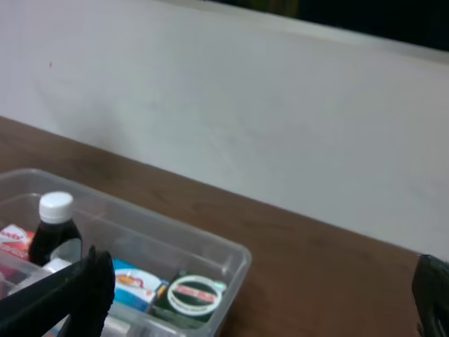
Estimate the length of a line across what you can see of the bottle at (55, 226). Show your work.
Real size ~ 7.1 cm
Endpoints: (55, 192), (55, 256)
Size in the image = 256 - 192 = 64 px
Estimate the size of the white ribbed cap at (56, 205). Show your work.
Real size ~ 3.3 cm
Endpoints: (56, 192), (56, 223)
Size in the image = 223 - 192 = 31 px
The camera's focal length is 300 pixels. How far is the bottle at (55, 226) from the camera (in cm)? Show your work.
Distance from the camera = focal length * real size / size in the image = 300 * 7.1 / 64 = 33.3 cm
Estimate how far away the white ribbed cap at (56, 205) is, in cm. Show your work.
Distance from the camera = focal length * real size / size in the image = 300 * 3.3 / 31 = 31.9 cm
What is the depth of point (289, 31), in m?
0.553
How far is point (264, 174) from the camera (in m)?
0.652
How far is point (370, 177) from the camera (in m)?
0.598
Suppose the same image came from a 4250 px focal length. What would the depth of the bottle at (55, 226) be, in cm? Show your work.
Distance from the camera = focal length * real size / size in the image = 4250 * 7.1 / 64 = 471.5 cm
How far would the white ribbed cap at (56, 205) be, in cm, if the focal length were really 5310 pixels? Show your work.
Distance from the camera = focal length * real size / size in the image = 5310 * 3.3 / 31 = 565.3 cm
